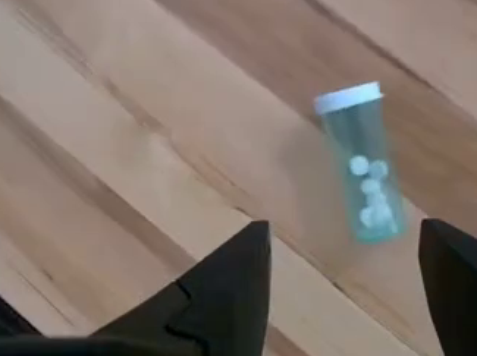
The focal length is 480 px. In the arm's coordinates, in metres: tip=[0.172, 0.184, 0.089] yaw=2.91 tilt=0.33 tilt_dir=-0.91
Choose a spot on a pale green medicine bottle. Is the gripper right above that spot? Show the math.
Pale green medicine bottle: at (348, 107)
Going straight down, the gripper lands at: (392, 165)
Gap right in the image ≈ -0.018 m
Gap up in the image ≈ 0.024 m
Image right, in the arm's axes = (cos(yaw), sin(yaw)) = (cos(2.91), sin(2.91)) = (-0.973, 0.230)
Image up, in the arm's axes = (-sin(yaw), cos(yaw)) = (-0.230, -0.973)
Move = gap right × image right + gap up × image up = -0.018 × (-0.973, 0.230) + 0.024 × (-0.230, -0.973) = (0.012, -0.027) m
New position = tip + move = (0.172, 0.184) + (0.012, -0.027) = (0.184, 0.157) m
Distance to move = √(0.012² + (-0.027)²) = 0.030 m
Lined up (within 0.02 m)? 0.030 ≥ 0.02, so no
